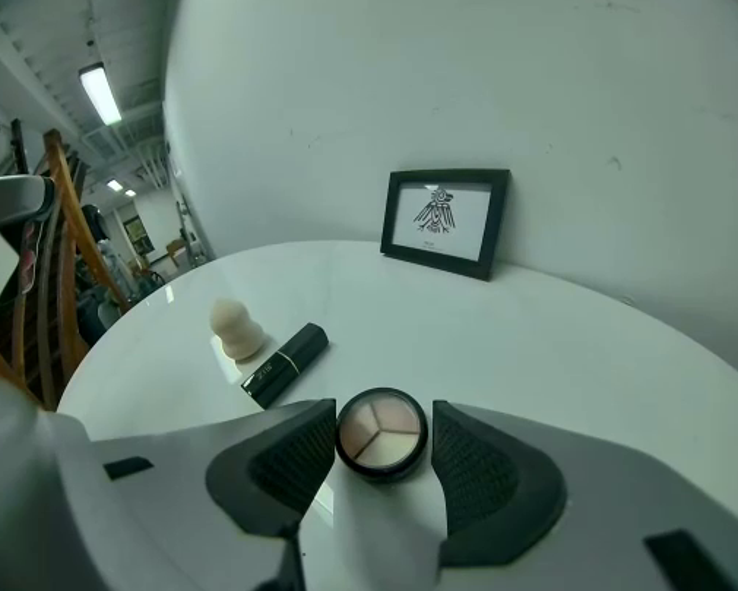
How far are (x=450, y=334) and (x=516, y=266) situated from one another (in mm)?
137

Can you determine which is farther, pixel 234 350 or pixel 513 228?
pixel 513 228

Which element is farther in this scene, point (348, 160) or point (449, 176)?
point (348, 160)

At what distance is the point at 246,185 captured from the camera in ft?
2.24

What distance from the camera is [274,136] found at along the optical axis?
42.9cm

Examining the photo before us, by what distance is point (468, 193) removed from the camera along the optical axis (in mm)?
214

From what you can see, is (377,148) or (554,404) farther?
(377,148)

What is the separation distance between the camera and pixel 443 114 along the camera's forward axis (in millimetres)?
196

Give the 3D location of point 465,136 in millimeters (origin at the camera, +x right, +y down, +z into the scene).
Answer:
(102, -170, 195)

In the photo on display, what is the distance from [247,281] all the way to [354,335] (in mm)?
239

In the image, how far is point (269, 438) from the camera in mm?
65

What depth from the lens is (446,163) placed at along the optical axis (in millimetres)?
226

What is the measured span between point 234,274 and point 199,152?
1271 mm

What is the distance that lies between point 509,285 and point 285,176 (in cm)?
51.6

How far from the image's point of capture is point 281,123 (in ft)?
1.27

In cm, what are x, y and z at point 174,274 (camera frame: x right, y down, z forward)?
(-368.7, -40.1, 344.6)

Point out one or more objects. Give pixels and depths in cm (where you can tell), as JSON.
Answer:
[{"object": "compact", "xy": [382, 438]}, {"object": "sponge", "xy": [238, 328], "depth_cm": 17.3}, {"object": "lipstick", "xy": [285, 362], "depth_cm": 15.2}]

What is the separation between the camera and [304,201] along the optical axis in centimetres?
47.0
